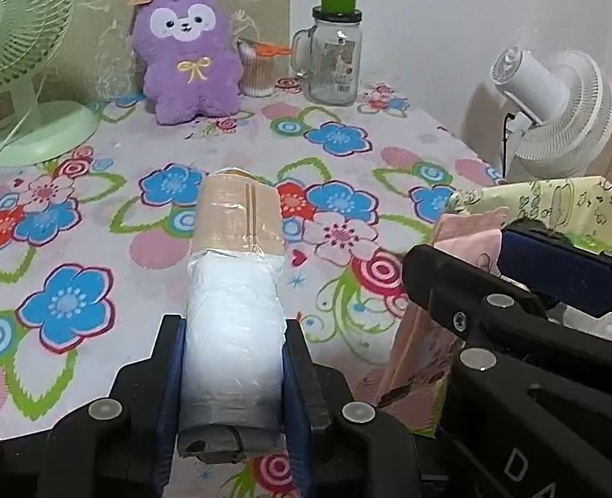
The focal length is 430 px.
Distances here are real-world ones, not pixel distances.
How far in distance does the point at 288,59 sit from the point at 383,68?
0.655ft

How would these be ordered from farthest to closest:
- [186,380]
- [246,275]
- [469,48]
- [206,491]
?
[469,48] > [206,491] > [246,275] > [186,380]

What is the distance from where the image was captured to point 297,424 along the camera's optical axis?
0.269ft

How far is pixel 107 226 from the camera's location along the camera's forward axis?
37.6 centimetres

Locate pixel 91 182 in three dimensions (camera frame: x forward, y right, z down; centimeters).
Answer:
(43.0, -23.6, -7.3)

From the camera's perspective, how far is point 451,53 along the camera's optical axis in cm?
79.4

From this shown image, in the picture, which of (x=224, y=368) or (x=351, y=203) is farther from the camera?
(x=351, y=203)

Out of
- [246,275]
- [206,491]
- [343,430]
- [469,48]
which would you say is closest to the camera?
[343,430]

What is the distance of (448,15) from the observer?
73.5cm

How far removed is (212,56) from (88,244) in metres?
0.313

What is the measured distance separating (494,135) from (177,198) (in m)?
0.861

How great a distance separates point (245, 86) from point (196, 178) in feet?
0.805

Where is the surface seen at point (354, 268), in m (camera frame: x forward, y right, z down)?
(0.362, 0.041, 0.017)

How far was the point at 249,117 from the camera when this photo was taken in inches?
22.26

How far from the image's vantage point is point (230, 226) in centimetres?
13.1

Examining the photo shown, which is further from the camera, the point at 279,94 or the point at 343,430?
the point at 279,94

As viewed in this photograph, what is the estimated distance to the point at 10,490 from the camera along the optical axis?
55 millimetres

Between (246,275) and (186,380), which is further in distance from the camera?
(246,275)

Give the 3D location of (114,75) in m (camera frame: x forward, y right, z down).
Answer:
(0.593, -0.296, -0.275)

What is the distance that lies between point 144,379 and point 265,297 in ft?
0.141

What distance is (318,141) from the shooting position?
1.720 ft

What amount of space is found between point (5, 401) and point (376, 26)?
2.537 ft

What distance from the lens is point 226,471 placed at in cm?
22.5
